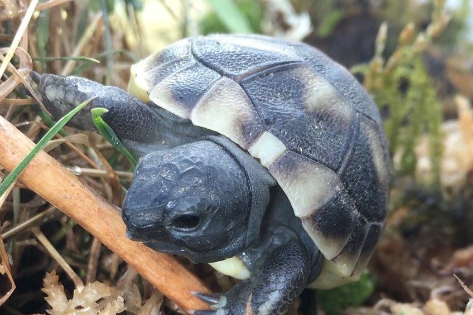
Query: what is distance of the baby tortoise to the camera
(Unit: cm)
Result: 6.3 centimetres
